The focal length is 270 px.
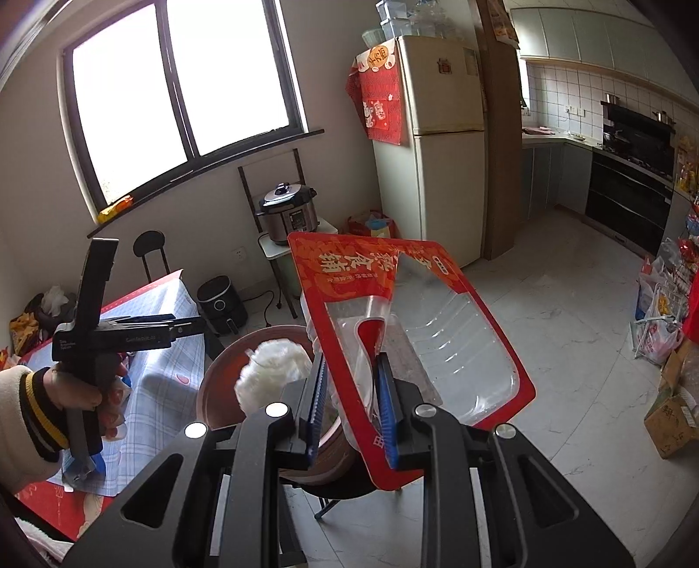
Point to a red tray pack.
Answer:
[411, 323]

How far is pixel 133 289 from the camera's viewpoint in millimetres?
1316

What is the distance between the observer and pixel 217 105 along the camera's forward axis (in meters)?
1.171

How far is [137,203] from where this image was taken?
109.9 cm

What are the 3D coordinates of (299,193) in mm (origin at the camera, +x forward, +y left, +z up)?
(1214, 230, 465)

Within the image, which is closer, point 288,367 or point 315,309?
point 315,309

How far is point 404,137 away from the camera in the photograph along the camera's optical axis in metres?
1.117

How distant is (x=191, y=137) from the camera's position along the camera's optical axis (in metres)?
1.183

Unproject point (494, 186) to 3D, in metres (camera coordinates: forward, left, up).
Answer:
(1.333, -0.866, 0.613)

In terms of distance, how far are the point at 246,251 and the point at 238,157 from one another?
595 millimetres

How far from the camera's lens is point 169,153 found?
118.2cm

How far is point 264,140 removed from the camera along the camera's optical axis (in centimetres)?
141.1

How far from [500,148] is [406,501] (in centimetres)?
175.3

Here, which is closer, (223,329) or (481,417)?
(481,417)

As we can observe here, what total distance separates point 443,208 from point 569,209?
1.993 meters

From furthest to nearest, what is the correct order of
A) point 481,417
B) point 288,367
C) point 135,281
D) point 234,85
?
point 135,281, point 234,85, point 288,367, point 481,417

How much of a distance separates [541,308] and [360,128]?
1524 mm

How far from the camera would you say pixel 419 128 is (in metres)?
1.014
